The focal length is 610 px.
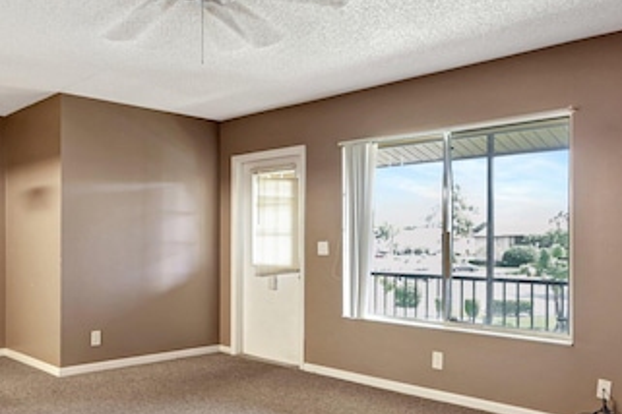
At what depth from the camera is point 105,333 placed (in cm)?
527

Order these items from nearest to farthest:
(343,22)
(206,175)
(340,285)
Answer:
1. (343,22)
2. (340,285)
3. (206,175)

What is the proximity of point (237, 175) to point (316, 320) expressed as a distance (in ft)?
5.73

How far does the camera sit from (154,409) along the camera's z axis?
409 centimetres

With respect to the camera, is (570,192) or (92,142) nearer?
(570,192)

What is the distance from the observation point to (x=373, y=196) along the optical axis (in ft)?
16.8

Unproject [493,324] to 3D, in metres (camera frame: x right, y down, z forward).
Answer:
(1.29, 0.85, 4.49)

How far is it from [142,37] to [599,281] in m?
3.16

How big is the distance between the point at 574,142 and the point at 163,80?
116 inches

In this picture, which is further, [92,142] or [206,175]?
[206,175]

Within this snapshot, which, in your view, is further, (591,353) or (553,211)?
(553,211)

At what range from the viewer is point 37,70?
4410mm

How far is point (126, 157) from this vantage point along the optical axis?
5.56 meters

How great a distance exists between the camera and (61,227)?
16.5 feet

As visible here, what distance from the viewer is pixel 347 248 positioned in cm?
520

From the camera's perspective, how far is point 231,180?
621 cm

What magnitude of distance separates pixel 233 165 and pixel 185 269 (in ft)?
3.86

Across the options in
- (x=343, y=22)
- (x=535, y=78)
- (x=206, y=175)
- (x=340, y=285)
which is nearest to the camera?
(x=343, y=22)

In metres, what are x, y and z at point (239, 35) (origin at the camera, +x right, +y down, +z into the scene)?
(-0.41, -0.95, 3.44)

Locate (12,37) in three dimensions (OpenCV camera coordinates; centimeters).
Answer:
(-185, -105, 367)

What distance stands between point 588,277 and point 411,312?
2.18 m

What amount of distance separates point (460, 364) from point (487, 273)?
101 centimetres

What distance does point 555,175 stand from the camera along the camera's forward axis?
457 cm
